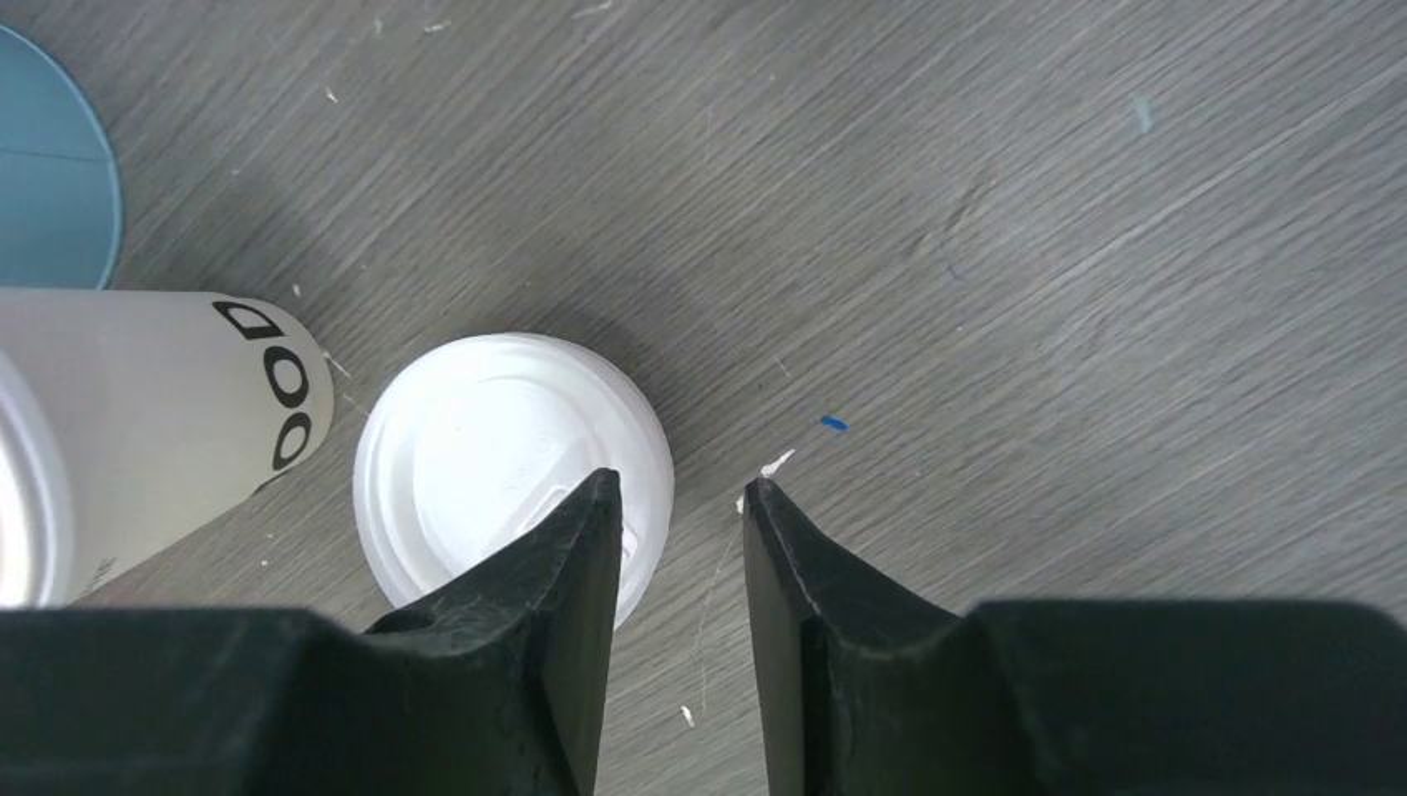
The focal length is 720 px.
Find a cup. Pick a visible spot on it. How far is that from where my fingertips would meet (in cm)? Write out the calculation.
Where the fingertips would meet: pixel (680, 494), depth ~ 14.9 cm
Cup: pixel (163, 385), depth ~ 17.0 cm
Forward = object depth - fingertip depth = 17.0 - 14.9 = 2.1 cm
Right of the fingertips ~ -12.5 cm
Down from the fingertips ~ -2.3 cm
Straight-line distance = sqrt(forward**2 + right**2 + down**2) = sqrt(2.1**2 + (-12.5)**2 + (-2.3)**2) = 12.9 cm
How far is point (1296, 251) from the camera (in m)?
0.18
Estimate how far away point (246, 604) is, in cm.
26.9
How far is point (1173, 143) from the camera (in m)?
0.18
